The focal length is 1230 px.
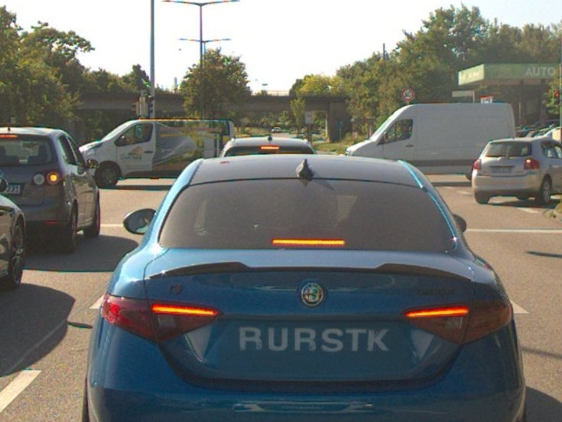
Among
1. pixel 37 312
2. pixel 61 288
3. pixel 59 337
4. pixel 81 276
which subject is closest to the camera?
pixel 59 337

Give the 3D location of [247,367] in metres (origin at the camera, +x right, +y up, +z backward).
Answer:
(-0.13, -0.55, -4.62)

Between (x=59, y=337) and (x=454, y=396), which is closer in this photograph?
(x=454, y=396)

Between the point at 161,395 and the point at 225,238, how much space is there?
0.68m

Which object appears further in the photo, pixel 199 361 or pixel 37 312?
pixel 37 312

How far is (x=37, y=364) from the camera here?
27.4 ft

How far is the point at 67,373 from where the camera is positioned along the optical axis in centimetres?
813

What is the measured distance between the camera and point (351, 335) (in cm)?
469

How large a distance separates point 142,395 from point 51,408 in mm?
2601

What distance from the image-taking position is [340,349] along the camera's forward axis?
4651 mm

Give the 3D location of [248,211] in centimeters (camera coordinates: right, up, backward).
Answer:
(-12, 0, -467)

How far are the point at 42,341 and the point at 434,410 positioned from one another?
17.3 ft

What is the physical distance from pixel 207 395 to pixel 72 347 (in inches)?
185

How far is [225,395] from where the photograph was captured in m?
4.58

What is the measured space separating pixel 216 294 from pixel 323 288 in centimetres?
39

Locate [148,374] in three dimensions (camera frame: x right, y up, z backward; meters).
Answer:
(-0.49, -0.58, -4.64)

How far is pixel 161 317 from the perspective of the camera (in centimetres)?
463

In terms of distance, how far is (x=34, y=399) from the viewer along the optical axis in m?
7.27

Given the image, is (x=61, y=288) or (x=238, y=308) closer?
(x=238, y=308)

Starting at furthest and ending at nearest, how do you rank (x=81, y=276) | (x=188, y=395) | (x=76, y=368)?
(x=81, y=276) > (x=76, y=368) > (x=188, y=395)

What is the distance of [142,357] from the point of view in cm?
465

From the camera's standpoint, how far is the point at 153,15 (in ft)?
200

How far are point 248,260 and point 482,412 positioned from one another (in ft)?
3.41
